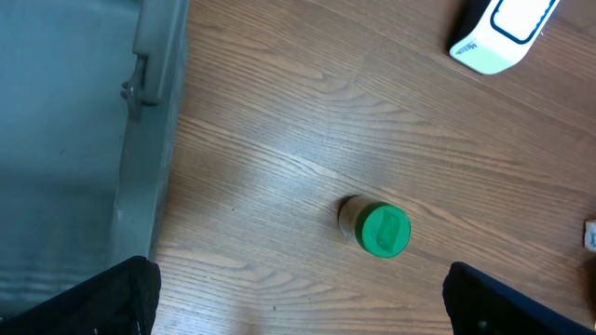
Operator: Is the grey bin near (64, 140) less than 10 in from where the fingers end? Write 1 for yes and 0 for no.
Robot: 0
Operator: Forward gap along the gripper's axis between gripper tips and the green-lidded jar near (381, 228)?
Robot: 224 mm
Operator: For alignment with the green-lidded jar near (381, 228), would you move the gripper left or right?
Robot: Right
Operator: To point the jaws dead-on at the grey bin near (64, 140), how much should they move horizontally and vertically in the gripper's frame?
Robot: 278 mm left, 54 mm down
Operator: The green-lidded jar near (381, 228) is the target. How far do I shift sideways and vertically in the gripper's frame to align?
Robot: 98 mm right, 152 mm down
